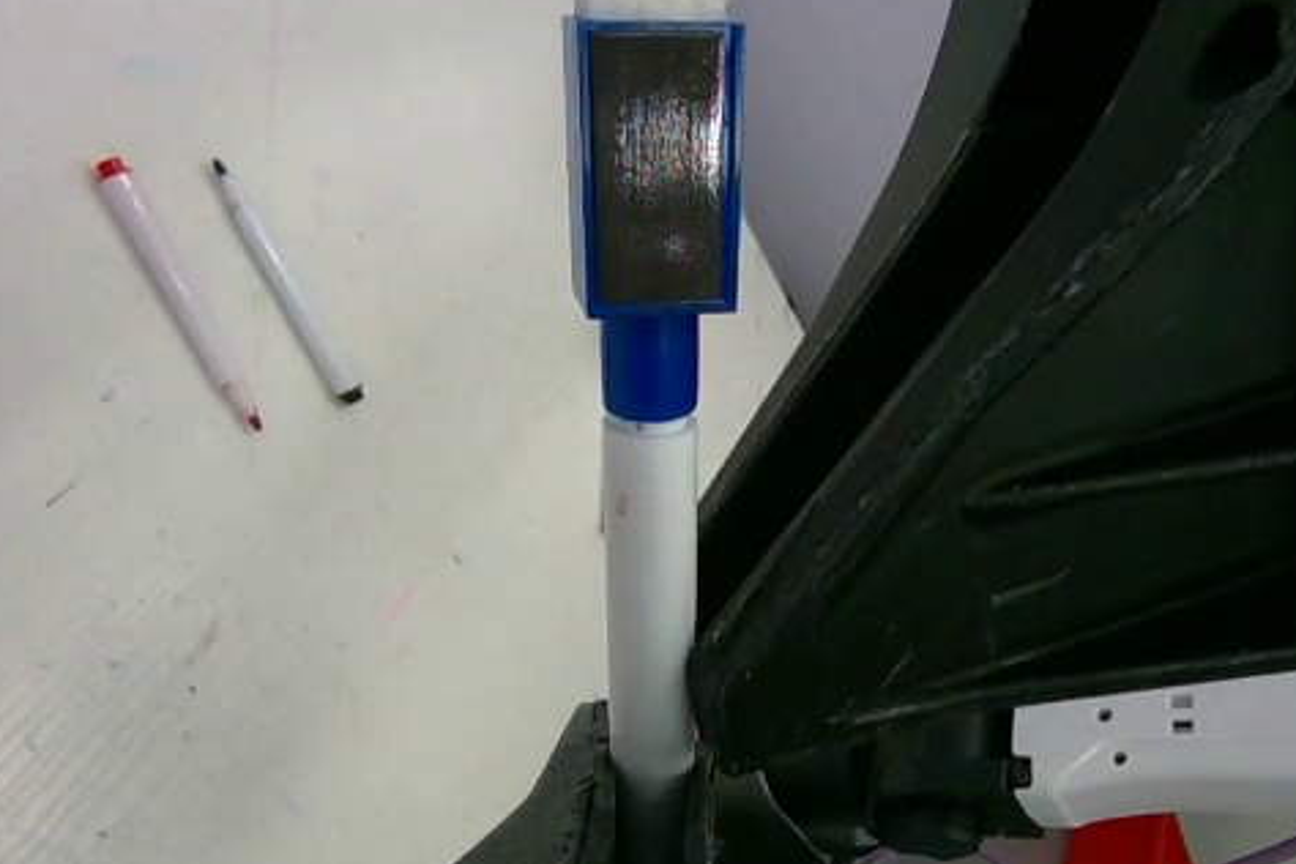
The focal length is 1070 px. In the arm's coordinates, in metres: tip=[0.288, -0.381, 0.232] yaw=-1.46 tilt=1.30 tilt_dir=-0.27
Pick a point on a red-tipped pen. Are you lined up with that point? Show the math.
Red-tipped pen: at (179, 288)
Where the gripper would land if it went straight down: (682, 717)
Gap right in the picture: about 0.019 m (measured in the arm's xy plane; from this camera angle, the point appears left of the landing spot)
Gap up in the picture: about 0.145 m
Picture right, in the arm's axes = (cos(yaw), sin(yaw)) = (cos(-1.46), sin(-1.46)) = (0.111, -0.994)
Picture up, in the arm's axes = (-sin(yaw), cos(yaw)) = (0.994, 0.111)
Move = gap right * picture right + gap up * picture up = 0.019 * (0.111, -0.994) + 0.145 * (0.994, 0.111) = (0.146, -0.003) m
Target = tip + move = (0.288, -0.381) + (0.146, -0.003) = (0.434, -0.384) m
Length of the move = sqrt(0.146^2 + (-0.003)^2) = 0.146 m
Lined up (within 0.02 m)? 0.146 >= 0.02, so no
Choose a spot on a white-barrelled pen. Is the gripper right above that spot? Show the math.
White-barrelled pen: at (649, 561)
Where the gripper would land if it went straight down: (682, 717)
Gap right in the picture: about -0.039 m
Gap up in the picture: about 0.010 m
Picture right, in the arm's axes = (cos(yaw), sin(yaw)) = (cos(-1.46), sin(-1.46)) = (0.111, -0.994)
Picture up, in the arm's axes = (-sin(yaw), cos(yaw)) = (0.994, 0.111)
Move = gap right * picture right + gap up * picture up = -0.039 * (0.111, -0.994) + 0.010 * (0.994, 0.111) = (0.006, 0.040) m
Target = tip + move = (0.288, -0.381) + (0.006, 0.040) = (0.294, -0.341) m
Length of the move = sqrt(0.006^2 + 0.040^2) = 0.040 m
Lined up (within 0.02 m)? 0.040 >= 0.02, so no
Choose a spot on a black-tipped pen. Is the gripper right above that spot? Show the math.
Black-tipped pen: at (288, 280)
Where the gripper would land if it went straight down: (682, 717)
Gap right in the picture: about 0.054 m (measured in the arm's xy plane; from this camera angle, the point appears left of the landing spot)
Gap up in the picture: about 0.163 m
Picture right, in the arm's axes = (cos(yaw), sin(yaw)) = (cos(-1.46), sin(-1.46)) = (0.111, -0.994)
Picture up, in the arm's axes = (-sin(yaw), cos(yaw)) = (0.994, 0.111)
Move = gap right * picture right + gap up * picture up = 0.054 * (0.111, -0.994) + 0.163 * (0.994, 0.111) = (0.168, -0.036) m
Target = tip + move = (0.288, -0.381) + (0.168, -0.036) = (0.456, -0.417) m
Length of the move = sqrt(0.168^2 + (-0.036)^2) = 0.172 m
Lined up (within 0.02 m)? 0.172 >= 0.02, so no
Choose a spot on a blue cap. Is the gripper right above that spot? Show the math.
Blue cap: at (657, 165)
Where the gripper would land if it went straight down: (682, 717)
Gap right in the picture: about -0.058 m
Gap up in the picture: about 0.037 m
Picture right, in the arm's axes = (cos(yaw), sin(yaw)) = (cos(-1.46), sin(-1.46)) = (0.111, -0.994)
Picture up, in the arm's axes = (-sin(yaw), cos(yaw)) = (0.994, 0.111)
Move = gap right * picture right + gap up * picture up = -0.058 * (0.111, -0.994) + 0.037 * (0.994, 0.111) = (0.030, 0.062) m
Target = tip + move = (0.288, -0.381) + (0.030, 0.062) = (0.318, -0.319) m
Length of the move = sqrt(0.030^2 + 0.062^2) = 0.069 m
Lined up (within 0.02 m)? 0.069 >= 0.02, so no
